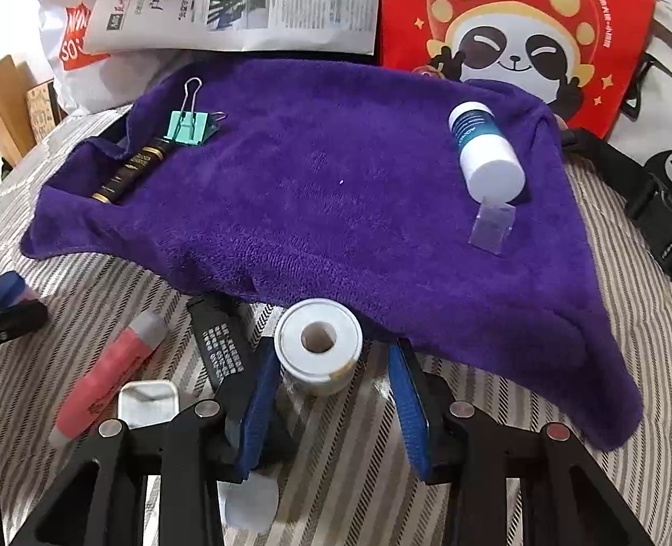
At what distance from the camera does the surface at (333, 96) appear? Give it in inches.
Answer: 9.9in
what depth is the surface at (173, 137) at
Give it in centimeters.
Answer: 22.4cm
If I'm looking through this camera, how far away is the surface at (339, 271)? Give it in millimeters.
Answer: 116mm
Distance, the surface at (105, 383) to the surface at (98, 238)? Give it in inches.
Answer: 3.7in
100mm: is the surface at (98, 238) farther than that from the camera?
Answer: yes
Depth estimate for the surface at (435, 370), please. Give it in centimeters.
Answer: 13.2cm
